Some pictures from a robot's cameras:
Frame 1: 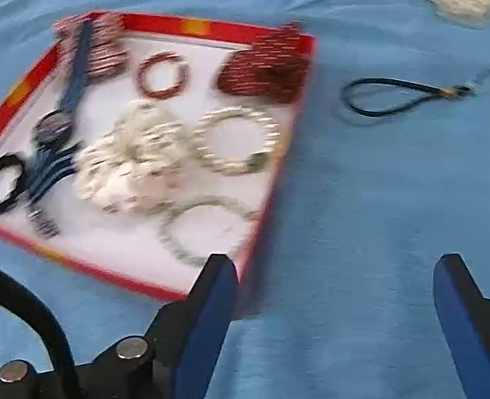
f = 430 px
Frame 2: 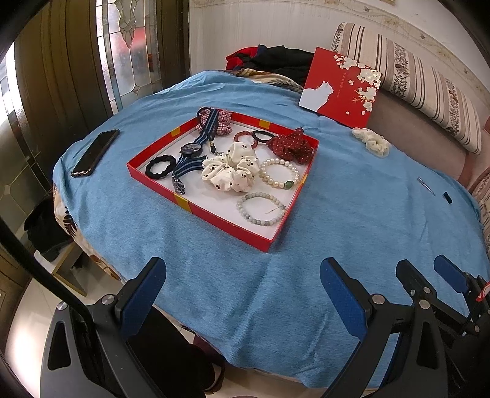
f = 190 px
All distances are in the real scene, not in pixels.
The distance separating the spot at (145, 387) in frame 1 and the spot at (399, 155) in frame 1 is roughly 30 cm.
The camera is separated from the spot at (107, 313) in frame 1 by 27 cm.
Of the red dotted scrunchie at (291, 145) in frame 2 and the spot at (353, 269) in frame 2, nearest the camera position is the spot at (353, 269) in frame 2.
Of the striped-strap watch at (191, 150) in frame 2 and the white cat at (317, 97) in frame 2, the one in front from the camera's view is the striped-strap watch.
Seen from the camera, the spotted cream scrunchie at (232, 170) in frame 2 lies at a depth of 26 cm.
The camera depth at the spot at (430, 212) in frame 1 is 29 cm.
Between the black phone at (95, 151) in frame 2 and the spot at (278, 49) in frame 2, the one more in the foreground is the black phone at (95, 151) in frame 2.
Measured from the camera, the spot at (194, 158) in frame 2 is 32 cm away.
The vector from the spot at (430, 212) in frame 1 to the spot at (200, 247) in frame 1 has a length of 17 cm.
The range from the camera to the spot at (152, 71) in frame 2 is 77 cm.
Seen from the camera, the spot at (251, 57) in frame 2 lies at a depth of 71 cm.
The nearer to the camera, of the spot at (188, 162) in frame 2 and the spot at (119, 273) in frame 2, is the spot at (119, 273) in frame 2.
